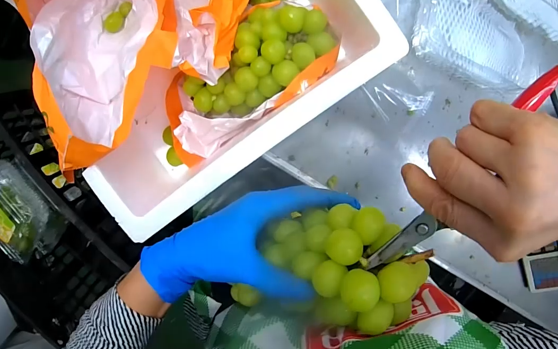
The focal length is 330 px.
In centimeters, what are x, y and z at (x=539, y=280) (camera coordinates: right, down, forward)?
(60.1, 25.5, 54.5)

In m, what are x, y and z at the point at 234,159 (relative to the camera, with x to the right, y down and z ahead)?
(-0.043, -0.014, 0.311)

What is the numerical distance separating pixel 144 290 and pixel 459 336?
0.245 meters

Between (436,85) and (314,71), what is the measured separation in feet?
0.789

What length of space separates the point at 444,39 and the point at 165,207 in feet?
1.376

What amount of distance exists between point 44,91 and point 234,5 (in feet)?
0.758

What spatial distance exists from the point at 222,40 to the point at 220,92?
0.196 ft

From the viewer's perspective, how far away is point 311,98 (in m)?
0.295

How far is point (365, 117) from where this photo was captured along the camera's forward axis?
0.467 metres

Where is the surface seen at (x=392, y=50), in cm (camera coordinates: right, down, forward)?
(10.6, -11.7, 27.9)

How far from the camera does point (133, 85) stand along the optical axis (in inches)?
11.89

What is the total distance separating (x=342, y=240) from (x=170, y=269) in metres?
0.139

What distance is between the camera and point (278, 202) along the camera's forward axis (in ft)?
0.829

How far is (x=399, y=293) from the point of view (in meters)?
0.189

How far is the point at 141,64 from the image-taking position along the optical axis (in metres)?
0.305

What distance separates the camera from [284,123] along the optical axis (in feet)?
0.985

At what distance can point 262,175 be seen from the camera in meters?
0.665

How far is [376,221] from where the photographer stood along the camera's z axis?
213 millimetres
